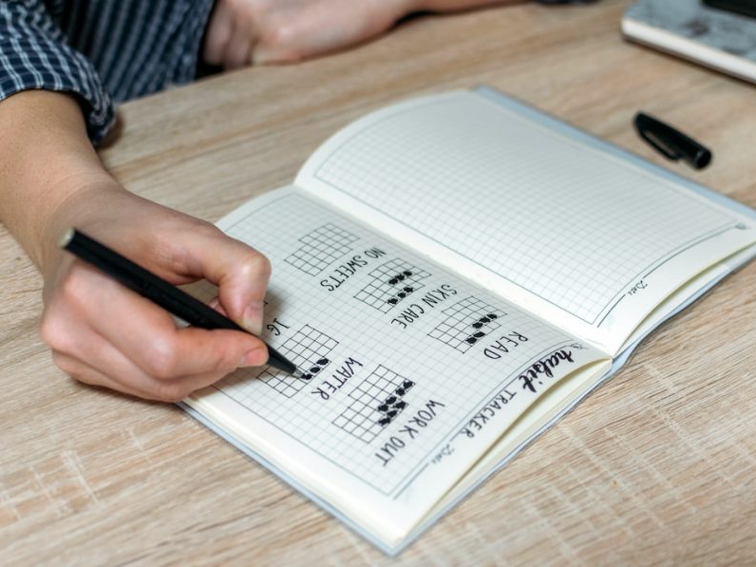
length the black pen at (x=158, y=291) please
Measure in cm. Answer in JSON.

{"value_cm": 11.5}

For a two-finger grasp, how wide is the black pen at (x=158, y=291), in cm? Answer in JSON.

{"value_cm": 1.0}

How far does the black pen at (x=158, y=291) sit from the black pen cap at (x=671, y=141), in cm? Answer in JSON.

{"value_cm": 34.4}

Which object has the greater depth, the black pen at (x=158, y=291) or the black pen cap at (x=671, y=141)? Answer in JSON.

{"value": "black pen cap"}

